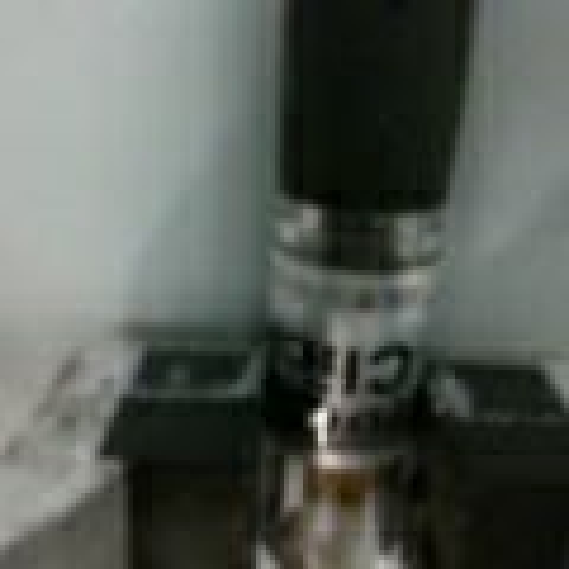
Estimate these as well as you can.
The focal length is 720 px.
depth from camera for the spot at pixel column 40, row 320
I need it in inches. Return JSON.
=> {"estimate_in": 2.5}
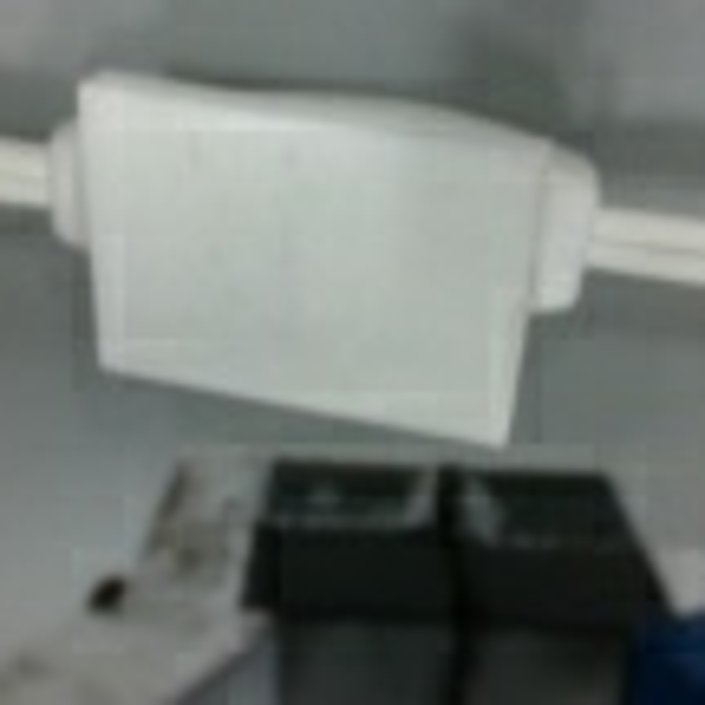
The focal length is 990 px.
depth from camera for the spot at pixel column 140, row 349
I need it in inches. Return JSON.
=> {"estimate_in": 4.0}
